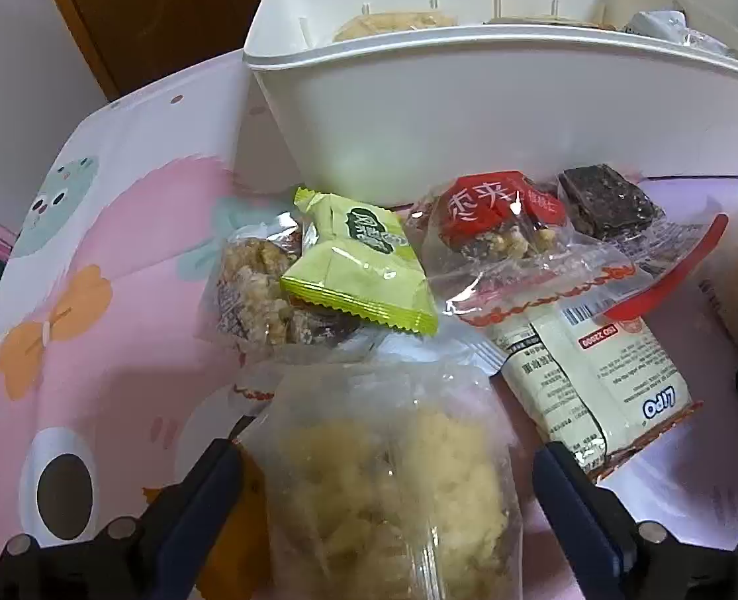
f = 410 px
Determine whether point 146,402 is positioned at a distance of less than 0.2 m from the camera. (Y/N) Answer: Y
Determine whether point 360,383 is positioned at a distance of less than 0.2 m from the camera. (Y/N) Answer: Y
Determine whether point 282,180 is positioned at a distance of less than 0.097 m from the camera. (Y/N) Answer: N
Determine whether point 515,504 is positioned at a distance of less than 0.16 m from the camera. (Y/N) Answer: Y
